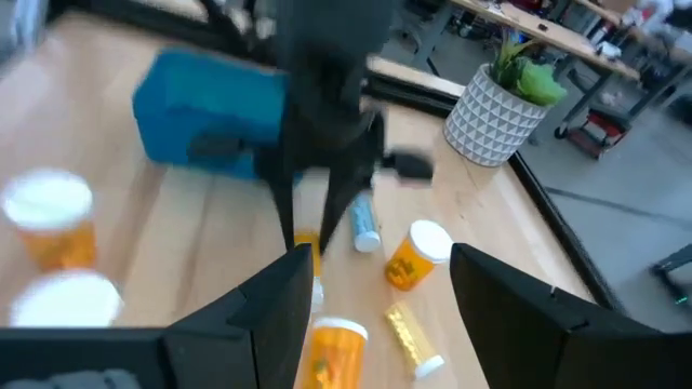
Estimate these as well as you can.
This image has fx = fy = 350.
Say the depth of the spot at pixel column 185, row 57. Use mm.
388 mm
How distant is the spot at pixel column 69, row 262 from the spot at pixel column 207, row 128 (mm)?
150 mm
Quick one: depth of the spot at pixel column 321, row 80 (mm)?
238 mm
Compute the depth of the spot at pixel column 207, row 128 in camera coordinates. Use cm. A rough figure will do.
32 cm
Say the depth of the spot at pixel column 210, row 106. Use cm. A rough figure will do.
43 cm
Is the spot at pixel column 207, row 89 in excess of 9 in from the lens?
yes
